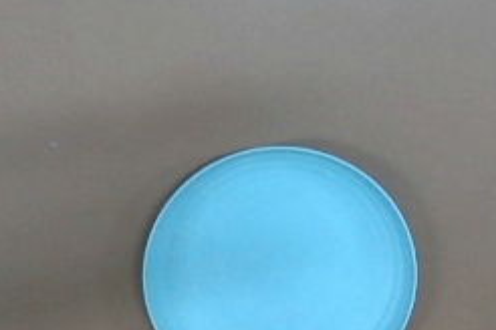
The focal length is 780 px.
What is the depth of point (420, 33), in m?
0.549
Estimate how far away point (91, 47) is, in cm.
54.8
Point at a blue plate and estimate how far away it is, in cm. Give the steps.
Position in the image: (277, 276)
Endpoints: (142, 276), (418, 276)
Apparent size = 418 - 142 = 276 px
Actual size ≈ 20.5 cm
Distance from the camera = focal length * actual size / apparent size = 780 * 20.5 / 276 = 57.9 cm
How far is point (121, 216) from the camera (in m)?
0.579
